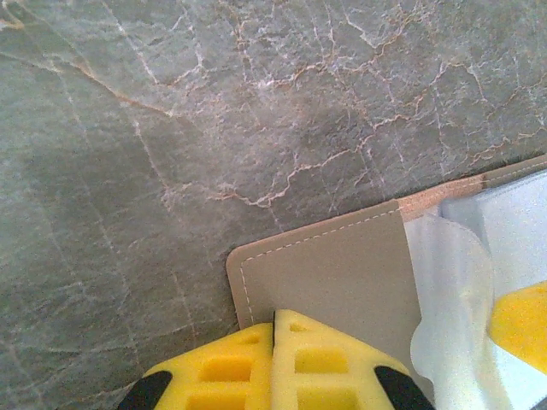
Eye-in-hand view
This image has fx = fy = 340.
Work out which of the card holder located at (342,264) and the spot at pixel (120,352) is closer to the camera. the spot at pixel (120,352)
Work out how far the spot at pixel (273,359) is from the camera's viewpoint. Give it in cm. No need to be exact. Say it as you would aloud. seven centimetres
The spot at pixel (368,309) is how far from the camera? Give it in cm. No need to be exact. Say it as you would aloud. eleven centimetres
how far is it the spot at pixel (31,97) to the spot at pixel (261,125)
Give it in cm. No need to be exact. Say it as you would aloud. five centimetres
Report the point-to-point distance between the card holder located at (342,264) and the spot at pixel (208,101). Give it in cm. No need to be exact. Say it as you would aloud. six centimetres
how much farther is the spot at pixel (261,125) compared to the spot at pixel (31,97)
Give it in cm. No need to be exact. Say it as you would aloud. two centimetres
